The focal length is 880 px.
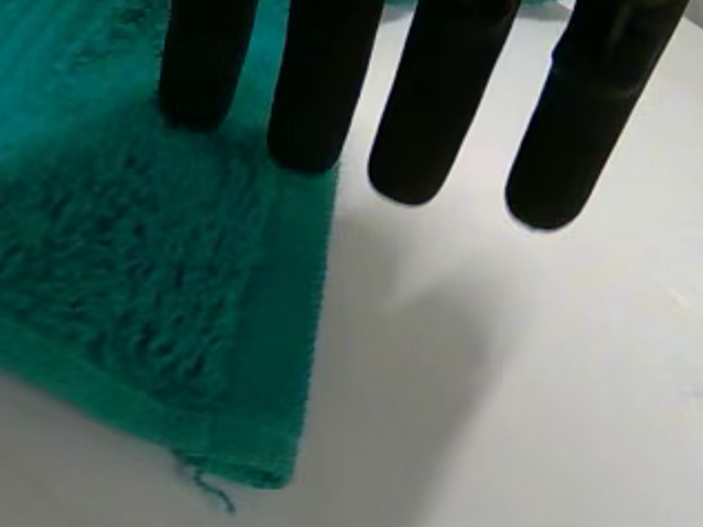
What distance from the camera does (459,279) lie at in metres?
0.198

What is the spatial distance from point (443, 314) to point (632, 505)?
5.0cm

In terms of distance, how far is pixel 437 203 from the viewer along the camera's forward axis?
22.0 centimetres

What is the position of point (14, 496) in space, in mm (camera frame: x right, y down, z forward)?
(-43, 30, 105)

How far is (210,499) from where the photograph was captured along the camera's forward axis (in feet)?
0.394

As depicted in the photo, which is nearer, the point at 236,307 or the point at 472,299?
the point at 236,307

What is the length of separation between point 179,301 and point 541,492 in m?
0.072

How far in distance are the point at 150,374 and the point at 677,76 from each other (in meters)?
0.372

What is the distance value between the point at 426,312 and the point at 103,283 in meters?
0.071

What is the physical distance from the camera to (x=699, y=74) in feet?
1.539

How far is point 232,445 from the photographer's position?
12.8 centimetres

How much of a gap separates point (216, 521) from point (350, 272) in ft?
0.235

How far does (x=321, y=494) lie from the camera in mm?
132

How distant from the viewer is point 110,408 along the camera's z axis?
12.2 cm

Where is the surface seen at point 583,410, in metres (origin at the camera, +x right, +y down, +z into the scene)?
(0.046, 0.030, 0.185)

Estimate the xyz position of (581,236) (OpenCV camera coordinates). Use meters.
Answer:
(0.060, -0.007, 0.246)

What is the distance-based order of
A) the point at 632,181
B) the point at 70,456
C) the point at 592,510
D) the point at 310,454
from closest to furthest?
the point at 70,456 → the point at 310,454 → the point at 592,510 → the point at 632,181

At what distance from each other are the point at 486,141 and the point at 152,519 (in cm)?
17.7

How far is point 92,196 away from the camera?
14.8cm

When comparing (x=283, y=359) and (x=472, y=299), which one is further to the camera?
(x=472, y=299)

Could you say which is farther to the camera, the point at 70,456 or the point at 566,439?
the point at 566,439

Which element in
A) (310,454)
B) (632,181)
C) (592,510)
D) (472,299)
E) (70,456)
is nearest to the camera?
(70,456)

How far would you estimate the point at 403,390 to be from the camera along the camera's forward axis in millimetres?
160
